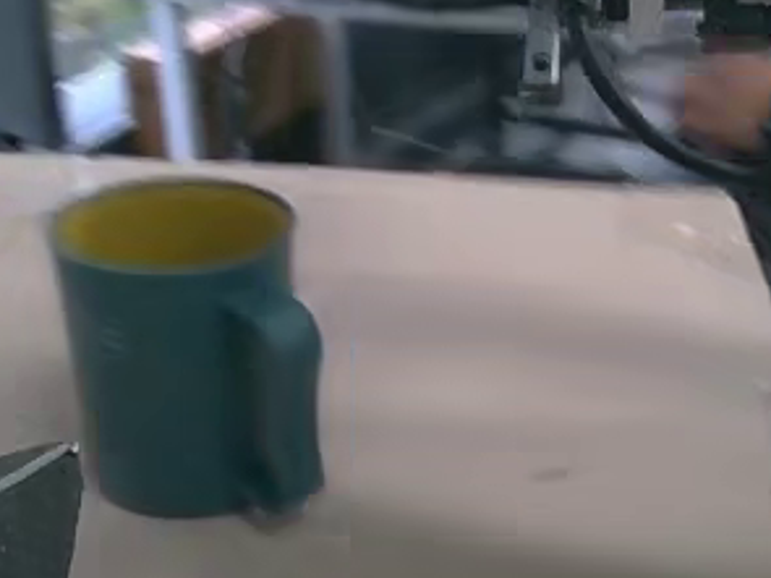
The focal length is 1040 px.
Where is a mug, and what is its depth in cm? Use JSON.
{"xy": [197, 346], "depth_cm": 30.6}
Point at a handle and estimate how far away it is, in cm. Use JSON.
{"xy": [278, 325], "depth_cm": 30.1}
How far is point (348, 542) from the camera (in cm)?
32.5
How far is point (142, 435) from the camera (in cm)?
32.1
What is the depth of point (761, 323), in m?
0.450
